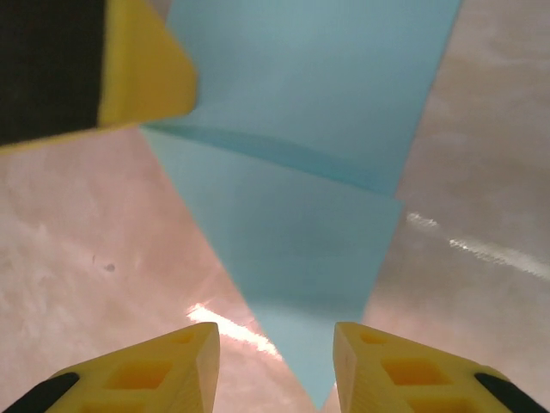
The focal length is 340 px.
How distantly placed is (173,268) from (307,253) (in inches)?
2.45

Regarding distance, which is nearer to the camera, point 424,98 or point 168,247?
point 424,98

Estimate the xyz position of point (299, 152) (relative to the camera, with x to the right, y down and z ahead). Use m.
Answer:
(0.010, -0.023, 0.138)

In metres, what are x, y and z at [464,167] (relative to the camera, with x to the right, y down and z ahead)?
(0.070, -0.016, 0.124)

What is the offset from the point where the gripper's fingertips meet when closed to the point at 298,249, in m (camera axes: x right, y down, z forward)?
(0.009, -0.019, 0.047)

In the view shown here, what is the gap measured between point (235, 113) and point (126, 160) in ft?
0.187

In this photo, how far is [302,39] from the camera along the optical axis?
135mm

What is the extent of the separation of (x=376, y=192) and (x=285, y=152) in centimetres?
4.0

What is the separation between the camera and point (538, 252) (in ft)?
0.392

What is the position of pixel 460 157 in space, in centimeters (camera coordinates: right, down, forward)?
(6.8, -2.0, 12.4)

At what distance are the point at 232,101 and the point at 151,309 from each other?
0.102m

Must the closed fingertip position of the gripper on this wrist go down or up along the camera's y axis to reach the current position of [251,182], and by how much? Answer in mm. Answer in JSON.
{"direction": "up", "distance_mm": 47}

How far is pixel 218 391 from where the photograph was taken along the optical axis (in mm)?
152

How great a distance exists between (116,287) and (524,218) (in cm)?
17.5

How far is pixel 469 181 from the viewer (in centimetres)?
12.3

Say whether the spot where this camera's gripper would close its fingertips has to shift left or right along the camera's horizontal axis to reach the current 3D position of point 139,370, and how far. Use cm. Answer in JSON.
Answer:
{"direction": "left", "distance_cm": 2.9}

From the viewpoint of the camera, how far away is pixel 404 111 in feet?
0.418

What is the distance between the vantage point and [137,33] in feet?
0.239

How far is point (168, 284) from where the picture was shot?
0.156m

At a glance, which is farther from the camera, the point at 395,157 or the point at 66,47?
the point at 395,157

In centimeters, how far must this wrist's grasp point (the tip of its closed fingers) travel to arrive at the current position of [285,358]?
5.8

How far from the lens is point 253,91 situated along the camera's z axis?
141 millimetres

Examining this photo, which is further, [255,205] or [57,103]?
[255,205]

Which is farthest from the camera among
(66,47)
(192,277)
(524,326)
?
(192,277)

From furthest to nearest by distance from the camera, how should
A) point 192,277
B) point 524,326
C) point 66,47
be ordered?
1. point 192,277
2. point 524,326
3. point 66,47

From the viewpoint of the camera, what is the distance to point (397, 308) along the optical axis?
0.132 metres

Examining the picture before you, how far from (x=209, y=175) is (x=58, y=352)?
12.4 cm
